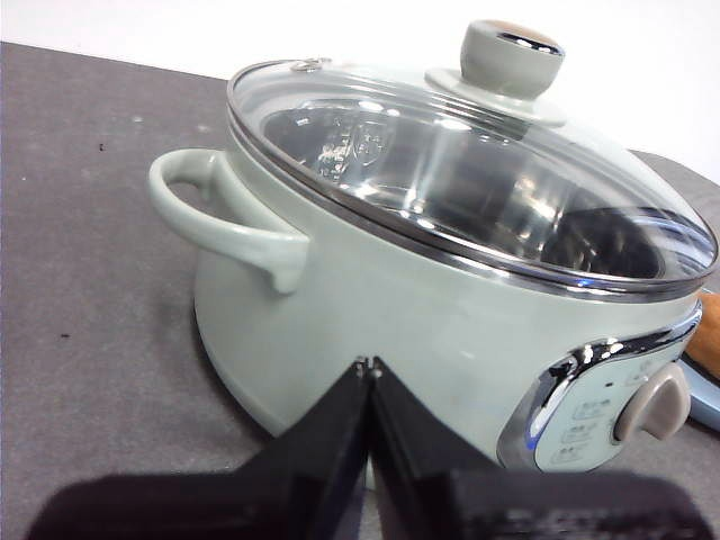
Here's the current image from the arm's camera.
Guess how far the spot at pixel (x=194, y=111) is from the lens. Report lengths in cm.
57.0cm
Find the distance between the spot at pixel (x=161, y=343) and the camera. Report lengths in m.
0.282m
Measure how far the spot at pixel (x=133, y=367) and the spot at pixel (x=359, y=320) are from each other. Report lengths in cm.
14.5cm
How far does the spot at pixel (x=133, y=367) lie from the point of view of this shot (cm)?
26.5cm
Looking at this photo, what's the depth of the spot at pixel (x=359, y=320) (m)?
0.187m
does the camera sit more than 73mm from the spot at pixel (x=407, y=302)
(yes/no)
yes
